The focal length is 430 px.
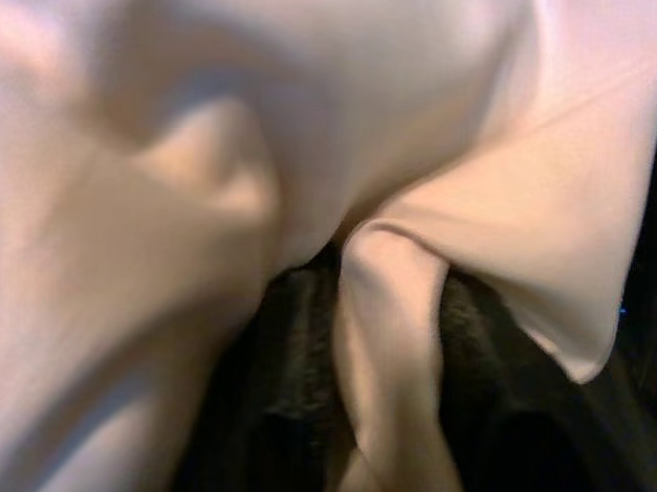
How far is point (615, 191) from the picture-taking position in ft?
0.240

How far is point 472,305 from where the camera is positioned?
0.064 m

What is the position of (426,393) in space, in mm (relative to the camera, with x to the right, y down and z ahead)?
(15, 22, 63)

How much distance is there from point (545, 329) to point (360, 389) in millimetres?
36

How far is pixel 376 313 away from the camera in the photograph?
0.229ft

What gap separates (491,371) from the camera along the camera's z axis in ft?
0.199

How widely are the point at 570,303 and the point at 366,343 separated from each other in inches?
1.45

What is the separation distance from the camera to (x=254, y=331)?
0.065 meters

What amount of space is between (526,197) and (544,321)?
23mm

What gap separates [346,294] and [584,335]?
43 mm

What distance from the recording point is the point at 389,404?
0.226ft

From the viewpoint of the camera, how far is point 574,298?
0.241 ft

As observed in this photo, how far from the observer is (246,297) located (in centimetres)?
6.9

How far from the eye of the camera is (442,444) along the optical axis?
0.203 feet

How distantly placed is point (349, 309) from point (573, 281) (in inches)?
1.51

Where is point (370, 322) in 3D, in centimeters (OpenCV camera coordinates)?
(0.7, 1.3, 7.0)

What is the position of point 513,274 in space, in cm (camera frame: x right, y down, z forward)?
(3.0, 0.5, 6.9)

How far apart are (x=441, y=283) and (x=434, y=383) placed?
1.5 cm
